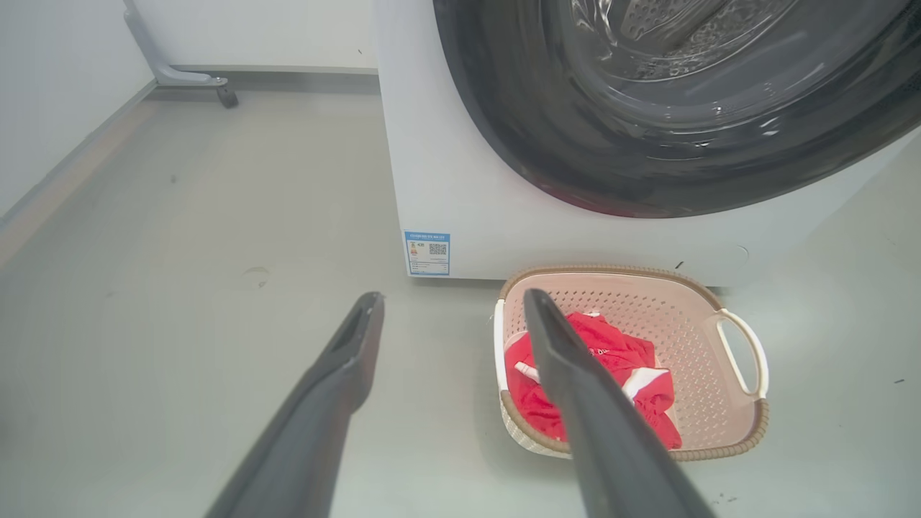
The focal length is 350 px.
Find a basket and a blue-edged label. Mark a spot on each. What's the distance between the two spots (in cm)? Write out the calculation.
Basket: pixel (653, 303), depth ≈ 52.2 cm
Blue-edged label: pixel (427, 245), depth ≈ 54.8 cm
Difference across the image ≈ 35.1 cm
Depth difference = 54.8 - 52.2 = 2.6 cm
Total distance = sqrt(difference across the image^2 + depth difference^2) = sqrt(35.1^2 + 2.6^2) = 35.2 cm
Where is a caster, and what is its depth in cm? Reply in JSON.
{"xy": [225, 94], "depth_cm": 102.2}
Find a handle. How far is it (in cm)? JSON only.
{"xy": [727, 314], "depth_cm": 43.7}
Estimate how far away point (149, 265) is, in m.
0.664
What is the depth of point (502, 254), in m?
0.558
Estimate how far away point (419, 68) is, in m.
0.329
